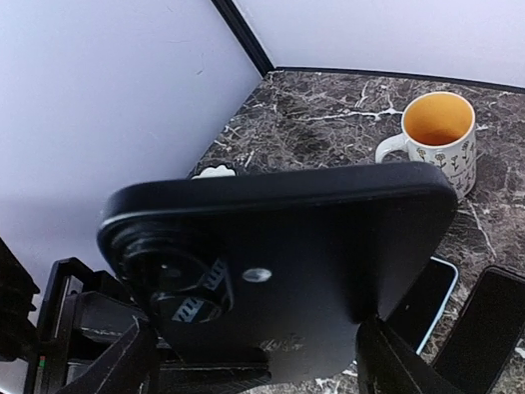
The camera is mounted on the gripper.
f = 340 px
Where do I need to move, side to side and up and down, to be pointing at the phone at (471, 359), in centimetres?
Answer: The offset is 22.1 cm right and 20.9 cm down.
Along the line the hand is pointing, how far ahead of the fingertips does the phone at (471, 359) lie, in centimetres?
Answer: I'd say 9.3 cm.
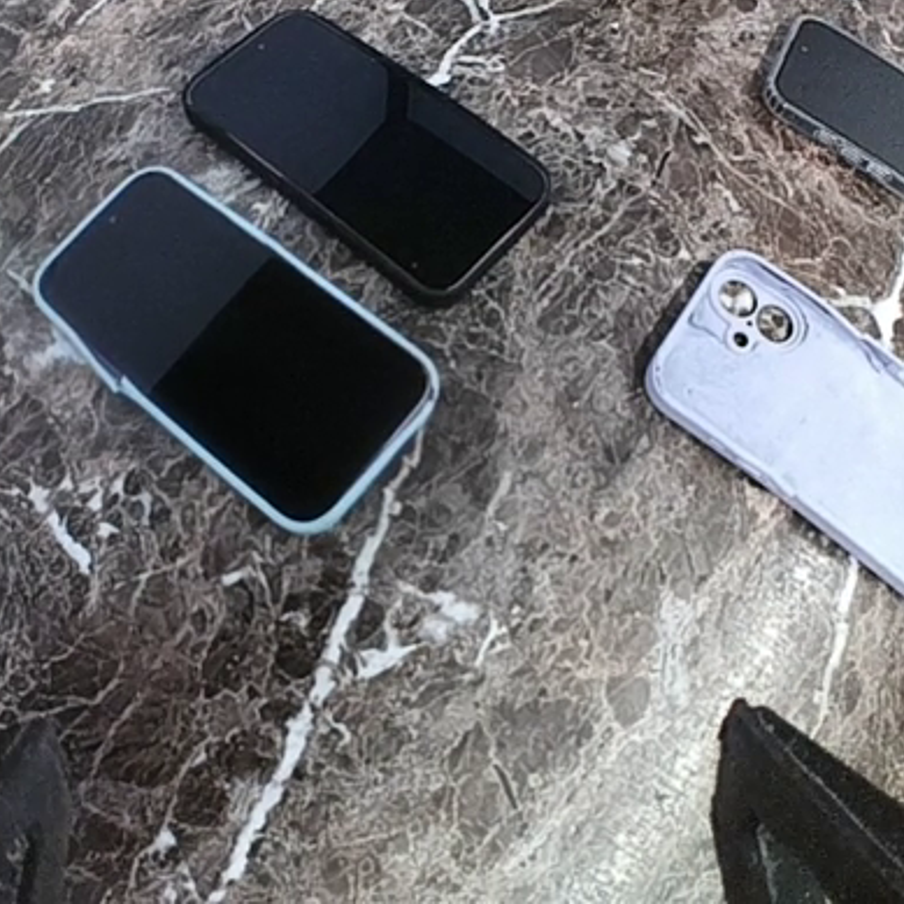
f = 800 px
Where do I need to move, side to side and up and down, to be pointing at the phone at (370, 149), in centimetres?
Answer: The offset is 0.5 cm left and 3.4 cm up.
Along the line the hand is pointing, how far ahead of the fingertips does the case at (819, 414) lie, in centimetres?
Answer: I'd say 17.2 cm.
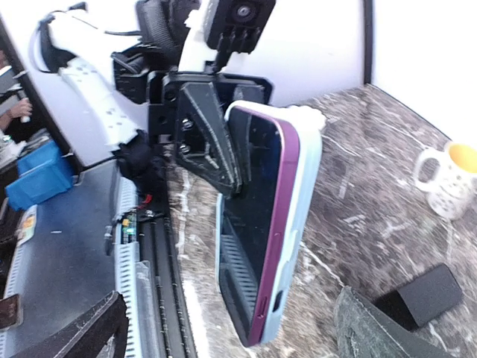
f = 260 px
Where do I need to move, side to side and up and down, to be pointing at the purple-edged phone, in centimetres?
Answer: The offset is 1.1 cm right and 1.5 cm up.
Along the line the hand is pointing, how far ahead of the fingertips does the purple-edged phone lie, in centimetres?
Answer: I'd say 4.4 cm.
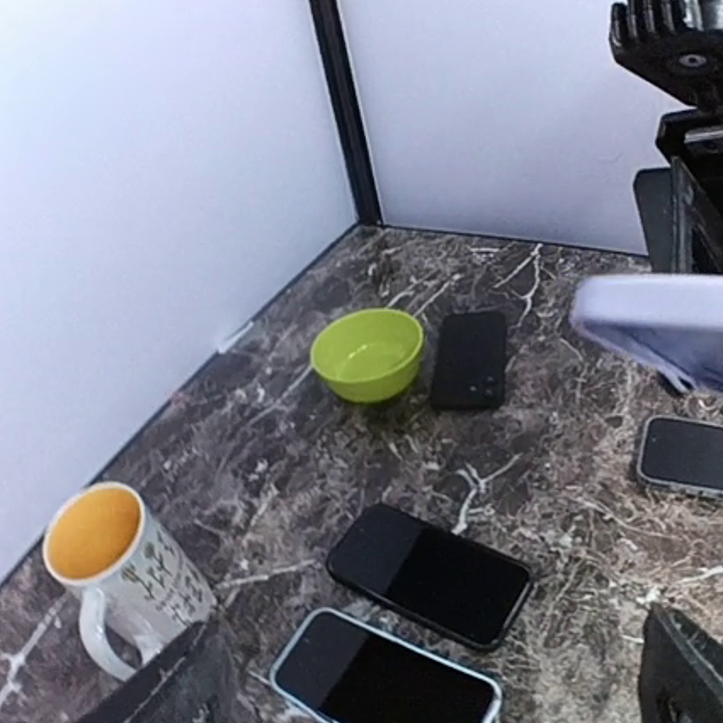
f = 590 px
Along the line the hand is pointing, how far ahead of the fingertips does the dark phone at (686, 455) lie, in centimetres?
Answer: I'd say 31.2 cm.
